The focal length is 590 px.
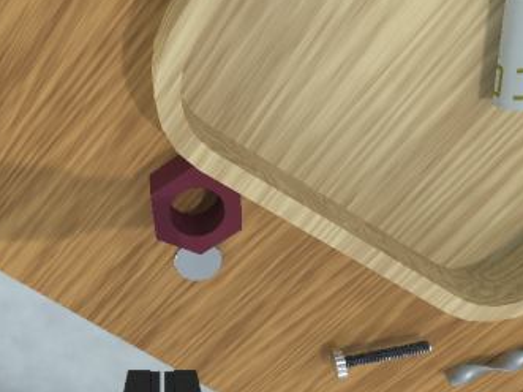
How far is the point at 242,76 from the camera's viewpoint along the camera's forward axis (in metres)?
0.209

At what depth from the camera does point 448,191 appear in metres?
0.248

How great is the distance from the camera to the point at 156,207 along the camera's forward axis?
0.210 meters

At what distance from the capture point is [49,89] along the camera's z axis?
200 millimetres

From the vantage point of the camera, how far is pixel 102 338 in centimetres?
118.4

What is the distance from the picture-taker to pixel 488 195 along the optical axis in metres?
0.252

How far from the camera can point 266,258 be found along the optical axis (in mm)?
251
